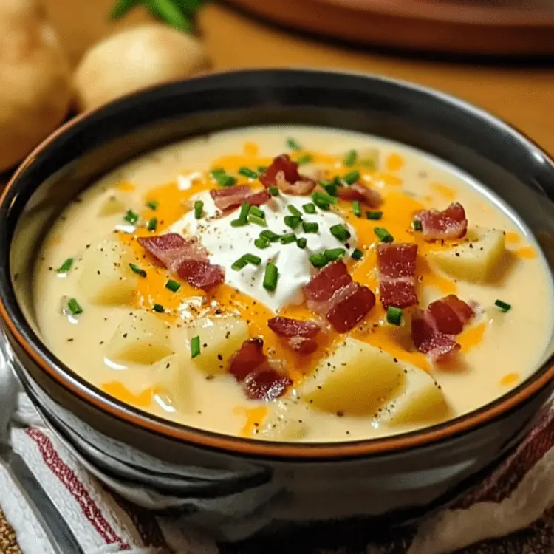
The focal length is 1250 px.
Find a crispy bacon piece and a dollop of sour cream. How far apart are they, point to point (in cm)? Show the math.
Crispy bacon piece: at (397, 274), depth ~ 38.7 cm
Dollop of sour cream: at (276, 252), depth ~ 38.9 cm
Offset across the image ~ 3.8 cm
Depth offset = 38.9 - 38.7 = 0.2 cm
Total distance = sqrt(offset across the image**2 + depth offset**2) = sqrt(3.8**2 + 0.2**2) = 3.8 cm
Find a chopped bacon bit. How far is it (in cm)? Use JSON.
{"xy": [173, 250], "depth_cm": 39.6}
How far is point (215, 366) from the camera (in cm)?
36.4
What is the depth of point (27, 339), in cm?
33.6
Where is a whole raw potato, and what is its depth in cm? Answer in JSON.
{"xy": [136, 63], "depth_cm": 53.1}
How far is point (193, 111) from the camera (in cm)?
46.2
